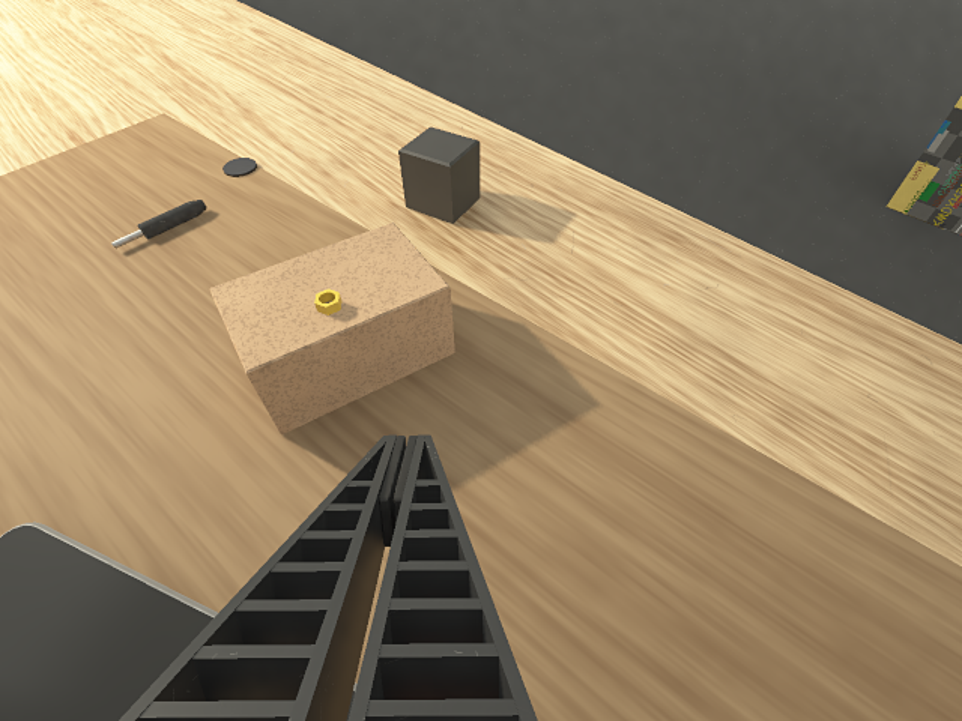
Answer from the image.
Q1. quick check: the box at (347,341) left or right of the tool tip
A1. Left, as far as I can tell.

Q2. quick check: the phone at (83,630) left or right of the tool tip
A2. Left, as far as I can tell.

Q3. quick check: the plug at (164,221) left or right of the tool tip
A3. Left, as far as I can tell.

